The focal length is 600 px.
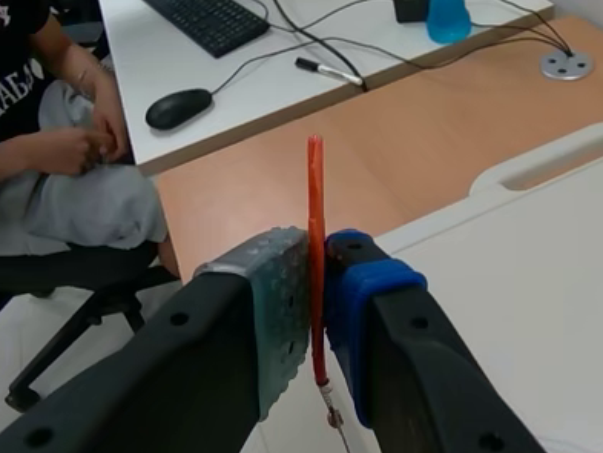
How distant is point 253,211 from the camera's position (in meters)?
0.758

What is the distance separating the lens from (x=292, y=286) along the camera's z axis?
0.383ft

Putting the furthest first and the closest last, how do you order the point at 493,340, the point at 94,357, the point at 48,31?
the point at 94,357 → the point at 48,31 → the point at 493,340

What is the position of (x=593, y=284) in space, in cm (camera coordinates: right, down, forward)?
(16.5, 3.3, 32.2)

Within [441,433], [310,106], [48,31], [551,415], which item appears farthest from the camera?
[48,31]

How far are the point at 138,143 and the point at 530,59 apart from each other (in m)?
0.579

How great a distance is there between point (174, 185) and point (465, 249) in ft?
1.804

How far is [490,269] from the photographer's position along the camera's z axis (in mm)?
347

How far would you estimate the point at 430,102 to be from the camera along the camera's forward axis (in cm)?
82.7

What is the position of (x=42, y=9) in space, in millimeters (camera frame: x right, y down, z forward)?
(-456, -383, 1125)

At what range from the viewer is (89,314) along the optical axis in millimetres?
1456

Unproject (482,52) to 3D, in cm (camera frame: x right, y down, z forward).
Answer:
(27.1, -26.0, 87.8)

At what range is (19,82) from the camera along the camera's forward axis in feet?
3.617

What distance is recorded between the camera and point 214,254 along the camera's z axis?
723mm

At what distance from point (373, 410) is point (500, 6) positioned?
0.963 metres

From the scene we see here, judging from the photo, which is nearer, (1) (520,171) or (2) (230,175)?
(1) (520,171)

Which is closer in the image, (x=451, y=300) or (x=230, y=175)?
(x=451, y=300)

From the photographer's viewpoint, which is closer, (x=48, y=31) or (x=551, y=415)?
(x=551, y=415)

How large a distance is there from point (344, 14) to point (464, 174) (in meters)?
0.450

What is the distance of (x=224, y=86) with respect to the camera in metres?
0.959

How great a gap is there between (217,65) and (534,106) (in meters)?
0.518

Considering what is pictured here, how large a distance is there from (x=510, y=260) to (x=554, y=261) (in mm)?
26

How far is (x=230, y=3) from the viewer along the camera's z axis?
1.126 m
